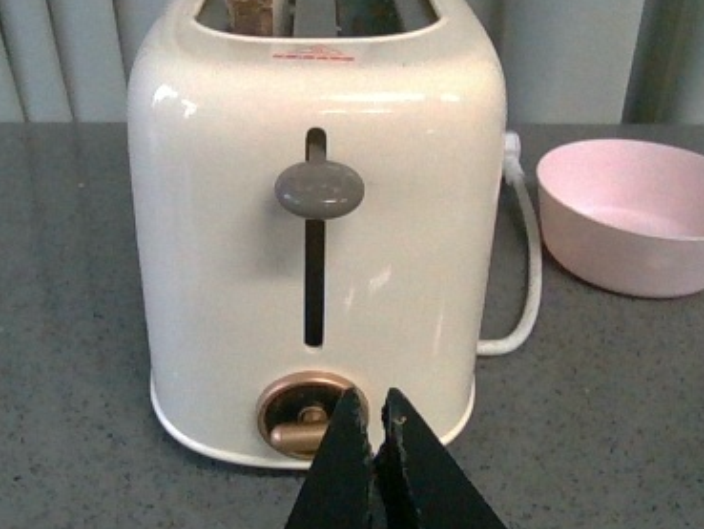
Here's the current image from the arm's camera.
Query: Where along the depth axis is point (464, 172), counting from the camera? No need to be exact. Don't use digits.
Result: two hundred thirty-five millimetres
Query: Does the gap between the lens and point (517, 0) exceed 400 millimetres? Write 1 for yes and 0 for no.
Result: 1
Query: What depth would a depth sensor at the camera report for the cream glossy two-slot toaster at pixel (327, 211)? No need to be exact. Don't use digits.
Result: one hundred ninety-seven millimetres
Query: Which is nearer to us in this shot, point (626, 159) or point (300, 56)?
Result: point (300, 56)
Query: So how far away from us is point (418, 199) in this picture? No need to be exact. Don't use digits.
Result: two hundred thirty-three millimetres
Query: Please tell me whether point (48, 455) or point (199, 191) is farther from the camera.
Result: point (48, 455)
